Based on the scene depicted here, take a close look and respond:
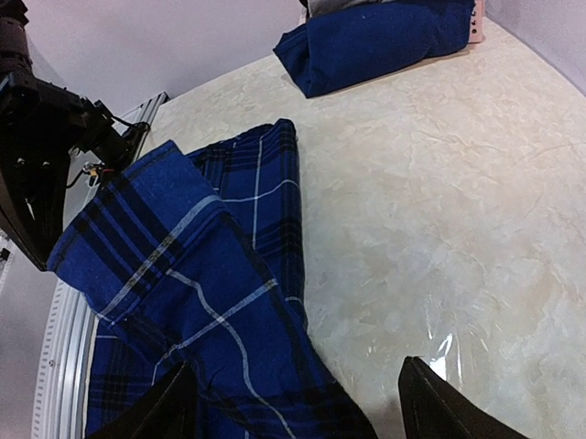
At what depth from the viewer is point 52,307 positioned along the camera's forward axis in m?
0.393

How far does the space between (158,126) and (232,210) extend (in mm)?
355

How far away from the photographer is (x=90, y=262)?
5.11 inches

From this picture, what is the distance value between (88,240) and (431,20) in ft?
1.481

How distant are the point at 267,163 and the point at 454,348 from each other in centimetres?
27.1

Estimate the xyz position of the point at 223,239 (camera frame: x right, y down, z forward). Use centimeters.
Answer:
(-2.9, 0.8, 12.5)

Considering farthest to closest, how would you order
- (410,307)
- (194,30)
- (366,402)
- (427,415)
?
1. (194,30)
2. (410,307)
3. (366,402)
4. (427,415)

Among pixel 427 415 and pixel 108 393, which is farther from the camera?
pixel 108 393

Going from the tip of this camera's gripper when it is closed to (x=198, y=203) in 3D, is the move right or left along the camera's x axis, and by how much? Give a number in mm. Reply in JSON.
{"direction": "left", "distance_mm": 41}

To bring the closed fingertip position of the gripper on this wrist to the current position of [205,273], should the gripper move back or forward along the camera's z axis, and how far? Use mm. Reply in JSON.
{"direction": "forward", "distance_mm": 35}

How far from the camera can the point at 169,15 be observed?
50.8 cm

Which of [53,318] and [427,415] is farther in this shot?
[53,318]

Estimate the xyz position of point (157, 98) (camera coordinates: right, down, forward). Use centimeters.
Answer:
(-33.4, -29.2, 67.0)

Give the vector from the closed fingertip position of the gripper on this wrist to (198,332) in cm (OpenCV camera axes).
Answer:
(-4.8, 0.3, 4.7)

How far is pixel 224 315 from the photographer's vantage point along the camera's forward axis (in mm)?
131

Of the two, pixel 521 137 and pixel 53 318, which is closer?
pixel 521 137

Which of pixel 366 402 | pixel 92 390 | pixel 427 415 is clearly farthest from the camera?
pixel 92 390

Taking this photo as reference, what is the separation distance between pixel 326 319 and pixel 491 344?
136 mm

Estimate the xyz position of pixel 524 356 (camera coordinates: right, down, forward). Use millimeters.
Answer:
(170, 102, 173)

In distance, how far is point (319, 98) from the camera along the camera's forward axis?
1.390 feet

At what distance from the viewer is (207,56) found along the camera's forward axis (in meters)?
0.602

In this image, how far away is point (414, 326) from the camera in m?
0.220

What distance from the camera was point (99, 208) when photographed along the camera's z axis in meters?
0.130

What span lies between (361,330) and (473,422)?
0.187 meters

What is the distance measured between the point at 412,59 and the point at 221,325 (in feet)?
1.383

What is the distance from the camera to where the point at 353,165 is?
332 millimetres

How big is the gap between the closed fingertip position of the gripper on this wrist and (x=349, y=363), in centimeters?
14.9
